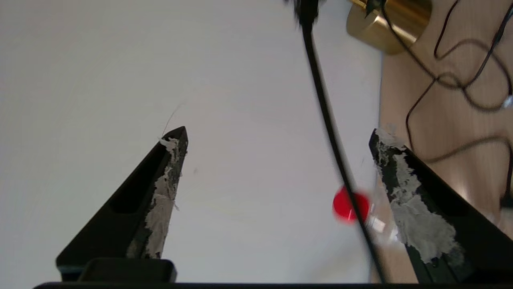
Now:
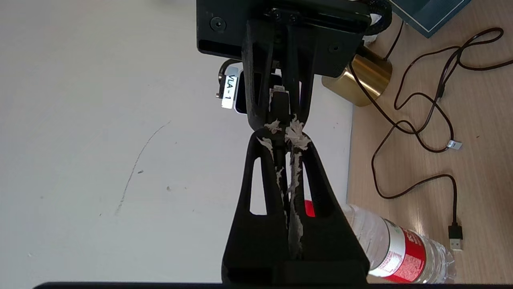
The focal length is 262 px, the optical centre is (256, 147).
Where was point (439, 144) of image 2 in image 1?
[491, 100]
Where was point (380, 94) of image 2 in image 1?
[416, 40]
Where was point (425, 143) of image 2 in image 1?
[473, 100]
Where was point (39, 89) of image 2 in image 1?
[43, 78]
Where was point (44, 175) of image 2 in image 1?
[69, 170]
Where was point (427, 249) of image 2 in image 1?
hidden
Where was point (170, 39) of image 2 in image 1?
out of view
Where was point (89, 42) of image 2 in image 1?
[84, 14]
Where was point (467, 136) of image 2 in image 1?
out of view
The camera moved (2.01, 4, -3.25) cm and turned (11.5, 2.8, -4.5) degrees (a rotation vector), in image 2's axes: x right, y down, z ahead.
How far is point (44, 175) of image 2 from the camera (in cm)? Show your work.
In image 1: (69, 170)
Lens distortion: small
With the camera's turn undone = (69, 170) rotated by (-11.5, -2.8, 4.5) degrees = (39, 210)
Disparity in y = 210 - 175 = 35 px
Pixels from centre = 210 - 147 = 63 px
Depth = (focal length * move down - pixels from centre * move ahead) / disparity = (262 * 4 - 63 * (-3.25)) / 35 = (1048 - (-204.75)) / 35 = 1252.75 / 35 = 35.8 cm
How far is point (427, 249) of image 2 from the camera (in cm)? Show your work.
In image 1: hidden, so can't triangulate
Estimated depth: about 29.2 cm
